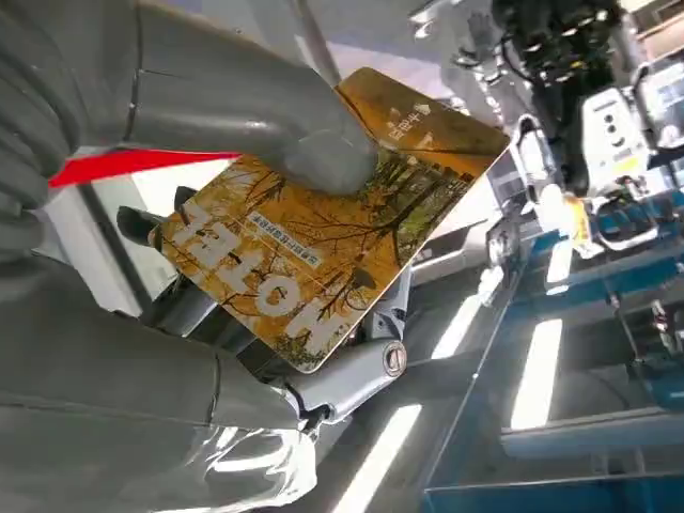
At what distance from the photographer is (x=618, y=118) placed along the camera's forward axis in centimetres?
172.8

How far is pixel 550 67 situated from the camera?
71.05 inches

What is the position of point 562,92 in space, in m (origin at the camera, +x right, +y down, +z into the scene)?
(0.894, -0.665, 1.825)

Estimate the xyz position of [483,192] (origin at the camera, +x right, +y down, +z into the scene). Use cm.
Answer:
(222.7, -99.9, 716.7)

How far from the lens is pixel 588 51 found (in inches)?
70.24

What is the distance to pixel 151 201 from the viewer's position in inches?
124.18

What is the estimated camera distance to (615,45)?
185.7 cm

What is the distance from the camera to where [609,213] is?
76.22 inches

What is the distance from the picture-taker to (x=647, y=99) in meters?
1.85

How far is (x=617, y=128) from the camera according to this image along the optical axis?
68.21 inches

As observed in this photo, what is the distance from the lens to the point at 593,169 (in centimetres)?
176.2
